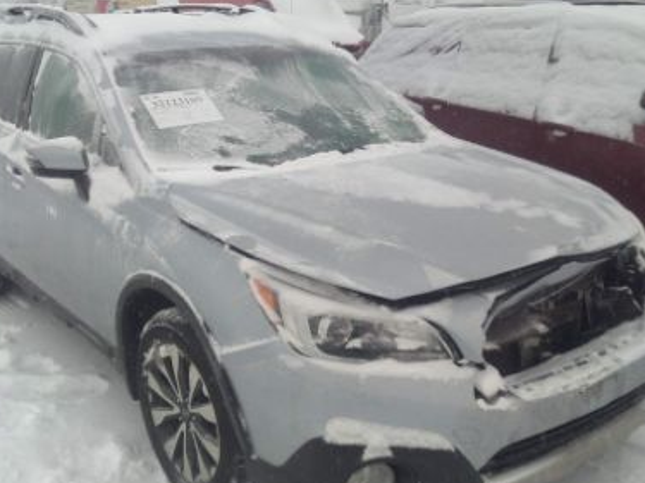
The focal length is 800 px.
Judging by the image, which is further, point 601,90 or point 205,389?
point 601,90

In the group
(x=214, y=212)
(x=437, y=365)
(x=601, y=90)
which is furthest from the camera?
(x=601, y=90)

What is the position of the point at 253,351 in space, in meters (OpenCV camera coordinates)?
(-0.21, 0.34, 2.47)

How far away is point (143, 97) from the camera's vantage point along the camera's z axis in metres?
3.42

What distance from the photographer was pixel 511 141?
206 inches

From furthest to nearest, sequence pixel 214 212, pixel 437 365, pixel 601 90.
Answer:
1. pixel 601 90
2. pixel 214 212
3. pixel 437 365

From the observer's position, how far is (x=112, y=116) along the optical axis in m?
3.33

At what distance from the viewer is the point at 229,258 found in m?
2.61

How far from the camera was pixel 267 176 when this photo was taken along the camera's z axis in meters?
3.15

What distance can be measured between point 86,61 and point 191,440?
5.93 ft

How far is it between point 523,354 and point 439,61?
12.5ft

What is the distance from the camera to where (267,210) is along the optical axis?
281cm

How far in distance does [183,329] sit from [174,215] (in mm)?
418

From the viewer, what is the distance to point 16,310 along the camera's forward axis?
490 centimetres

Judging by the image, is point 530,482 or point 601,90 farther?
point 601,90

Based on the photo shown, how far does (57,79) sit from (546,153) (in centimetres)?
291

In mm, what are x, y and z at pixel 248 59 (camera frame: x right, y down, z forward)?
(-360, -885, 3893)

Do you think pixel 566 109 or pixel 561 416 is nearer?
pixel 561 416

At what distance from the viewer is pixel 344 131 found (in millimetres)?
3710

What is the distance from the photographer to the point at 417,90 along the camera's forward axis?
601 cm

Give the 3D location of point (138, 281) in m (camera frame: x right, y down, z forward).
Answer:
(-0.69, 0.15, 2.97)

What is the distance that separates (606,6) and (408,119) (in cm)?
221

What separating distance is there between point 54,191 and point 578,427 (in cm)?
243
